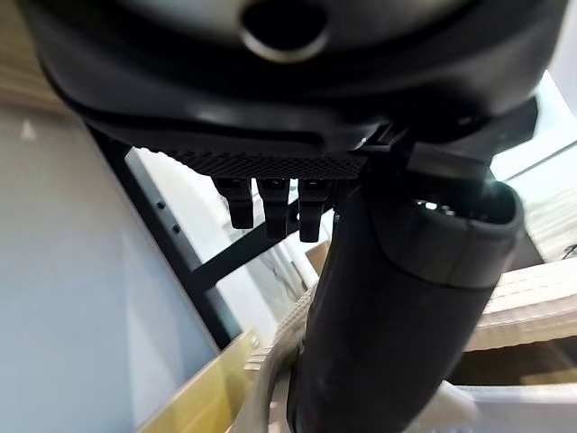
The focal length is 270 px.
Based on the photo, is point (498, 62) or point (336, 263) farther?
point (336, 263)

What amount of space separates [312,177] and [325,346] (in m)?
0.050

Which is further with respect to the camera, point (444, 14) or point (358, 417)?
point (358, 417)

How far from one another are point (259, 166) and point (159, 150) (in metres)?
0.026

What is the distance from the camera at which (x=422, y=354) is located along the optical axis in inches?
2.56

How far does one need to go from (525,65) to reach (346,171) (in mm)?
43

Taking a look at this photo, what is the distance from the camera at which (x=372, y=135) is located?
0.061 metres

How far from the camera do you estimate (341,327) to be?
0.069 meters

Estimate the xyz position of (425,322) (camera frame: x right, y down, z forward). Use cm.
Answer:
(2.7, 2.1, 6.0)

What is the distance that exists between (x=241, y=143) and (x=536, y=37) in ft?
0.176

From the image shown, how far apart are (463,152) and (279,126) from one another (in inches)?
1.42

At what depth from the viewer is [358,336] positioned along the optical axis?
0.218 ft

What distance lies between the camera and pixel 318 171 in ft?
0.263

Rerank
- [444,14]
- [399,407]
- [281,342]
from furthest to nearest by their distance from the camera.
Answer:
[281,342]
[399,407]
[444,14]

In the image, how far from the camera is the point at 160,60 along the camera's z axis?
0.046m

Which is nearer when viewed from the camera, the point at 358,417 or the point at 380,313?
the point at 380,313

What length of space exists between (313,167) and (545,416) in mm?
167

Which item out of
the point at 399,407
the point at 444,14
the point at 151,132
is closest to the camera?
the point at 444,14

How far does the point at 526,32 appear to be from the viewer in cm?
3.9

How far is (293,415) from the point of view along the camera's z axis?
102mm

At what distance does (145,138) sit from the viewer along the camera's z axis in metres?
0.060

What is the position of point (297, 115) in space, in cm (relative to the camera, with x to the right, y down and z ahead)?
(-0.1, -2.2, 5.2)

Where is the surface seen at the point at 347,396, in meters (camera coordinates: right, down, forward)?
(0.013, 0.049, 0.079)
